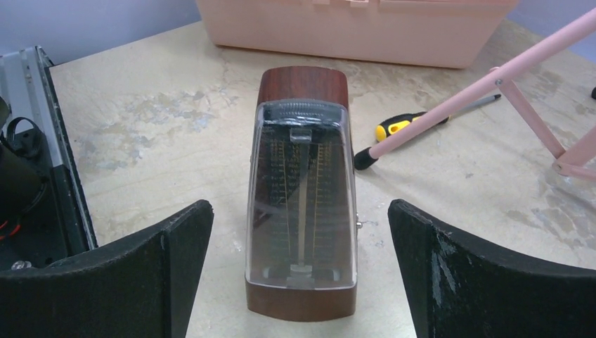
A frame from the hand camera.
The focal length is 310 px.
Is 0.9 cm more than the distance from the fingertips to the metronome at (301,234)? nope
